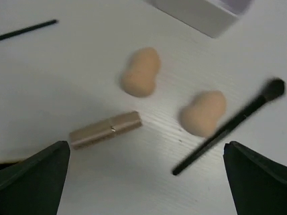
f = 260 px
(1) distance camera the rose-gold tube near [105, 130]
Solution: About 289 mm.
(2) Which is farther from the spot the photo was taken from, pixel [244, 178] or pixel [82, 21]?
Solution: Pixel [82, 21].
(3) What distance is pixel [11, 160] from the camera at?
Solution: About 291 mm.
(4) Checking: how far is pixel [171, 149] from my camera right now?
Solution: About 309 mm.
